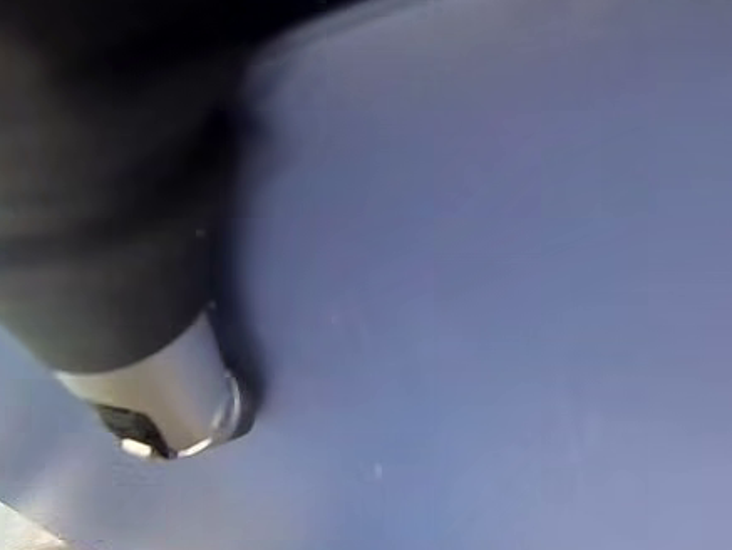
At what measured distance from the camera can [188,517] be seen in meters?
0.12

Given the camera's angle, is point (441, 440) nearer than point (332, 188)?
No

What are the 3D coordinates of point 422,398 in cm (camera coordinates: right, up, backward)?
(0.9, -2.1, -8.4)

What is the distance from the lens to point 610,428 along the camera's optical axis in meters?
0.08

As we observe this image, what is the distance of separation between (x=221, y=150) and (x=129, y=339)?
32 mm

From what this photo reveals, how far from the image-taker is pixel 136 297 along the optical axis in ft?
0.23

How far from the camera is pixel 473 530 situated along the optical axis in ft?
0.32

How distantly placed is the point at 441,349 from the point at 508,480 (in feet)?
0.10

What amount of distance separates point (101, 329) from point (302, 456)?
5.0cm

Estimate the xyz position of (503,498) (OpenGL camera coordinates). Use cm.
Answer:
(2.4, -4.0, -9.1)

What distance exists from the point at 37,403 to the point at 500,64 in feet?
0.40

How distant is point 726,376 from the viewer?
6.7 cm

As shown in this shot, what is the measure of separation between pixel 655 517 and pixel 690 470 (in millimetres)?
12

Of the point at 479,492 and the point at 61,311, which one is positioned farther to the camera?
the point at 479,492

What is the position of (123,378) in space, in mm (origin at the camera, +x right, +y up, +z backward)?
(-40, -17, -78)

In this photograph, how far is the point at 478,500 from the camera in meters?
0.09

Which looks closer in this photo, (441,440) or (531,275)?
(531,275)

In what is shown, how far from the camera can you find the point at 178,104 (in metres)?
0.06

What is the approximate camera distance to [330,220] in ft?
0.23

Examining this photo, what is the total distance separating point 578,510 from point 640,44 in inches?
2.79

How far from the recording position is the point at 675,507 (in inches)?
3.16
